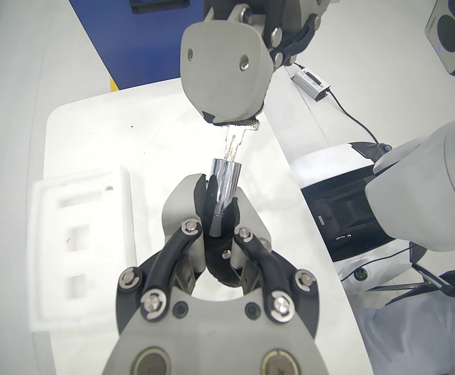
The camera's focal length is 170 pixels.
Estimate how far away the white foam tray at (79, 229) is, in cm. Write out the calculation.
True span ≈ 29.9 cm
Opposite edges: (73, 174), (85, 325)
Apparent span = √((85 − 73)² + (325 − 174)²) = 151 px
Distance = focal length × true span / apparent span = 170 × 29.9 / 151 = 33.7 cm
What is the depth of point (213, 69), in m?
0.075
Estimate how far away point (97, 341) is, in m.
0.296
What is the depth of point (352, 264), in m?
0.585
